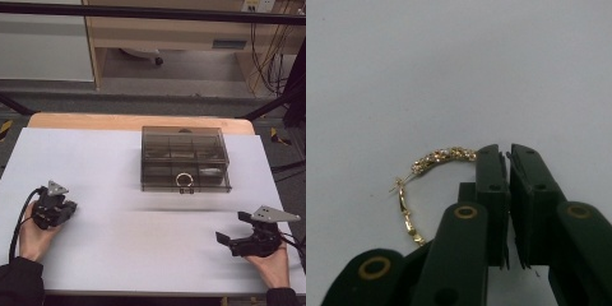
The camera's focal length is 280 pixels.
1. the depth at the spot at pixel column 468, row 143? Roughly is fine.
about 5 inches
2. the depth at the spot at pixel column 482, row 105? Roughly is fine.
about 5 inches
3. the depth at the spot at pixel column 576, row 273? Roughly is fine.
about 2 inches
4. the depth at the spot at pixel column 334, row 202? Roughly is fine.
about 5 inches
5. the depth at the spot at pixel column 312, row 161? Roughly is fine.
about 5 inches
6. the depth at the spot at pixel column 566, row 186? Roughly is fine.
about 4 inches
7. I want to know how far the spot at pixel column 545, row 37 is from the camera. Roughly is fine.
about 6 inches
